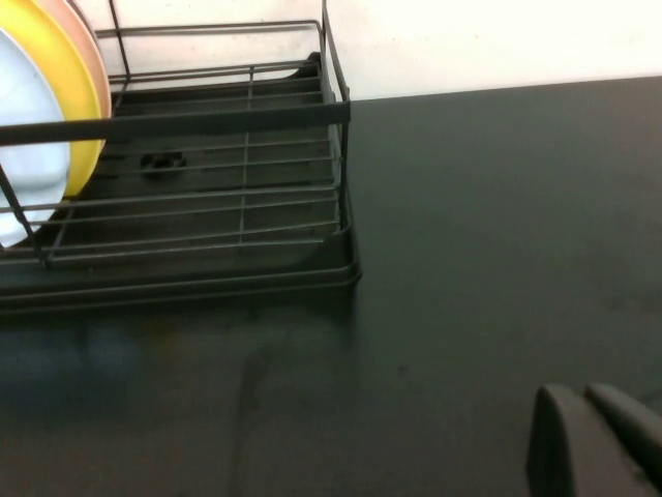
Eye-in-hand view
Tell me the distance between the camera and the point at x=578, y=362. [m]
0.365 meters
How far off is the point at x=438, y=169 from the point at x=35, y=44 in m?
0.314 meters
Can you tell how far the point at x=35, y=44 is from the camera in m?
0.414 meters
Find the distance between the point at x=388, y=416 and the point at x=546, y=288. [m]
0.148 meters
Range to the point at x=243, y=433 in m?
0.336 meters
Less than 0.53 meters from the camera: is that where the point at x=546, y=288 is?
yes
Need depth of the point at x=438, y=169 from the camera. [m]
0.532 meters
